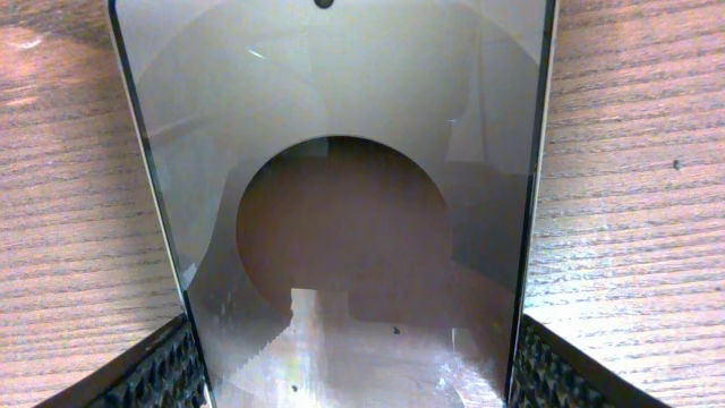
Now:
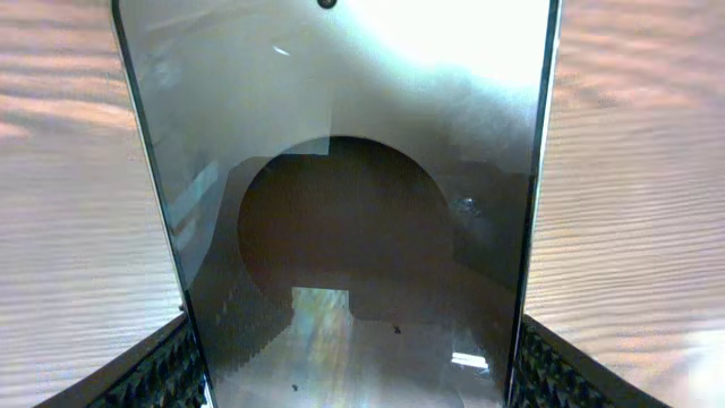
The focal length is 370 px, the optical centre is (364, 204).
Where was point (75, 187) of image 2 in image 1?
[20, 221]
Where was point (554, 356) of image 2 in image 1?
on the gripper
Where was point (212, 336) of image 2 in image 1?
moved
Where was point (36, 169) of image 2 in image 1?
out of view
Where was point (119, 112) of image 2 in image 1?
[45, 46]
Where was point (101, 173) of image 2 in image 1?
[57, 191]
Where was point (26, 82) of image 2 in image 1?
out of view
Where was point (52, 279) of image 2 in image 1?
[45, 372]
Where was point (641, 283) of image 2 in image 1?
out of view
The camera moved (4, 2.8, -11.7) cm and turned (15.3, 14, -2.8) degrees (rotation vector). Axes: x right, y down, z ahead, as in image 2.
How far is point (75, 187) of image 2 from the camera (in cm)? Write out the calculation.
Same point in image 1: (20, 221)
Lens distortion: small
Corrected for the turn = (20, 221) rotated by (-15.3, -14, 2.8) degrees = (-237, 322)
Shift in x = -237 - 75 = -312 px
Pixels from centre = -237 - 364 = -601 px
Depth = (focal length * move right - pixels from centre * move ahead) / shift = (370 * 4 - (-601) * (-11.7)) / (-312) = (1480 - 7031.7) / (-312) = -5551.7 / (-312) = 17.8 cm
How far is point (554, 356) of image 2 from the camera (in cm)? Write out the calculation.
Same point in image 1: it moves with the camera, so can't triangulate
Estimated depth: about 7.3 cm
